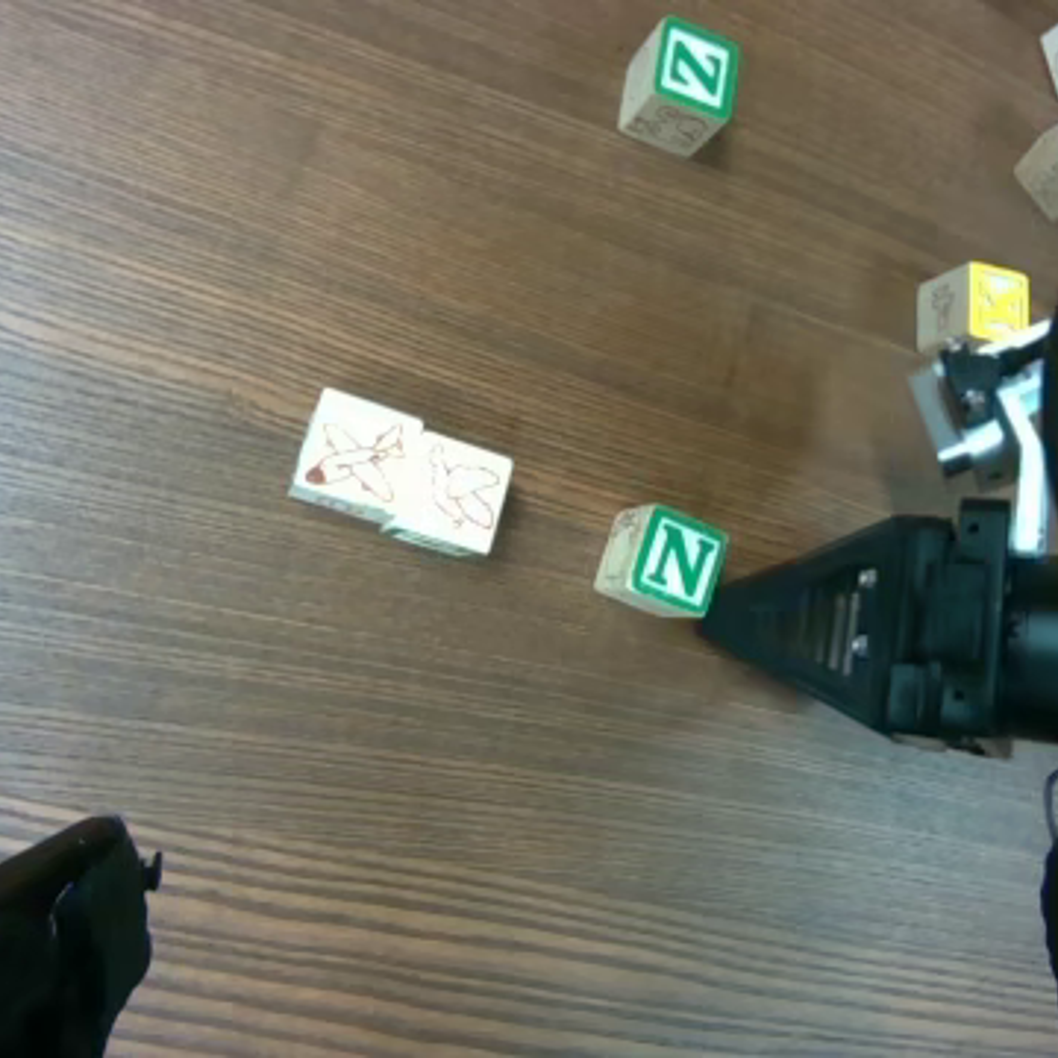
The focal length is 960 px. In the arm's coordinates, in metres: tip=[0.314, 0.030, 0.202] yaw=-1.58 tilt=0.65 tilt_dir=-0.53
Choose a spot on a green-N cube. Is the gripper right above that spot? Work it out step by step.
Green-N cube: pixel (665, 559)
Where the gripper would land: (356, 700)
Offset right in the image ≈ 0.092 m
Offset up in the image ≈ 0.046 m
Image right, in the arm's axes = (cos(yaw), sin(yaw)) = (cos(-1.58), sin(-1.58)) = (-0.009, -1.000)
Image up, in the arm's axes = (-sin(yaw), cos(yaw)) = (1.000, -0.009)
Move = offset right × image right + offset up × image up = 0.092 × (-0.009, -1.000) + 0.046 × (1.000, -0.009) = (0.045, -0.092) m
New position = tip + move = (0.314, 0.030) + (0.045, -0.092) = (0.359, -0.062) m
Distance to move = √(0.045² + (-0.092)²) = 0.102 m
Lined up (within 0.02 m)? 0.102 ≥ 0.02, so no
